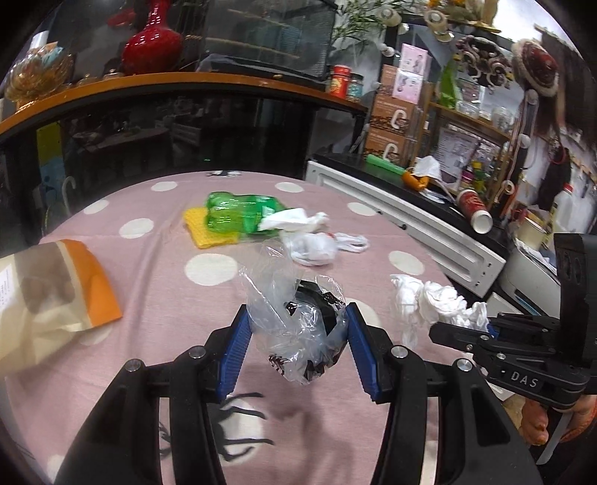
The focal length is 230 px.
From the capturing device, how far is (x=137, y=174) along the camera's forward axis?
0.923 m

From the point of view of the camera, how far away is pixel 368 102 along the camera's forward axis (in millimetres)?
928

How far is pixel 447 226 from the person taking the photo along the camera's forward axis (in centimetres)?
57.2

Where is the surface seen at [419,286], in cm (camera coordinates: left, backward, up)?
(-10.0, -17.2, -3.0)

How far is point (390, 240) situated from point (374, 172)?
0.422 m

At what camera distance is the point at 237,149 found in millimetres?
1334

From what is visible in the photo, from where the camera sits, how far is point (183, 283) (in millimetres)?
253

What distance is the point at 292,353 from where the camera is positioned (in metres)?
0.111

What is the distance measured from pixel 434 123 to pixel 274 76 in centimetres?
65.0

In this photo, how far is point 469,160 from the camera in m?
0.613

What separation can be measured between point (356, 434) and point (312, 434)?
0.125ft

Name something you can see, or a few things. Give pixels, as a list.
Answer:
- crinkly clear wrapper [295, 317]

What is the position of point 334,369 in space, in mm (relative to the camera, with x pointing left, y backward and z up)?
(-33, -197, -114)

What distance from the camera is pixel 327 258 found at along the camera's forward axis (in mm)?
312

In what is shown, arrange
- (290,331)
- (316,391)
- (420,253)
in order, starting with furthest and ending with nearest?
(420,253) → (316,391) → (290,331)

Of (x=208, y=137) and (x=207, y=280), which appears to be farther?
(x=208, y=137)

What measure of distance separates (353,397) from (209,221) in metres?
0.284

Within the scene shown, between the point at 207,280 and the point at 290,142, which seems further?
the point at 290,142
